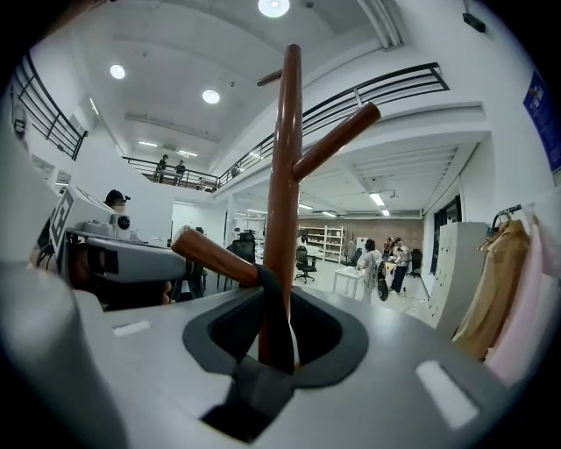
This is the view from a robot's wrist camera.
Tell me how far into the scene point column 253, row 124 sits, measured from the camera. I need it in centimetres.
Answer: The range from the camera to point column 253, row 124 is 368.8 centimetres.
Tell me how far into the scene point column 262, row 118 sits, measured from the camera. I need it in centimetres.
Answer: The range from the camera to point column 262, row 118 is 344.6 centimetres.
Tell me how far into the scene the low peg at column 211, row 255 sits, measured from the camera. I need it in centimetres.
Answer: The range from the camera to the low peg at column 211, row 255 is 8.7 centimetres.
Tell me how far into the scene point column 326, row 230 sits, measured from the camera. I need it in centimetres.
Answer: The range from the camera to point column 326, row 230 is 529.7 centimetres.
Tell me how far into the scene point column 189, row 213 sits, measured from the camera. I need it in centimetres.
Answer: The range from the camera to point column 189, row 213 is 538.1 centimetres.
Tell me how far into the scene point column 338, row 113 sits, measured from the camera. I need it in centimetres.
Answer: The range from the camera to point column 338, row 113 is 172.3 centimetres.
